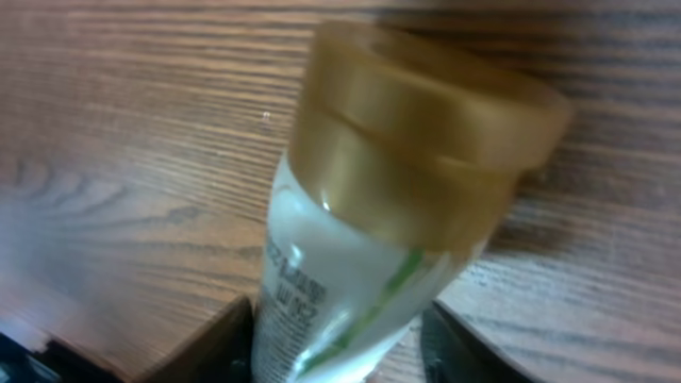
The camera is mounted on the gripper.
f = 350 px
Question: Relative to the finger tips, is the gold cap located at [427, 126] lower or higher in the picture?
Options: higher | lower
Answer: higher

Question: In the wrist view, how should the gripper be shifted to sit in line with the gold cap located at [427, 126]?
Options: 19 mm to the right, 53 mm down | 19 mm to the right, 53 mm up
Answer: 19 mm to the right, 53 mm up

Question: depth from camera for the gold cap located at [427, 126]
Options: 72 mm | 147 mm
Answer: 72 mm

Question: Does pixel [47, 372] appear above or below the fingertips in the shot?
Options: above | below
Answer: below

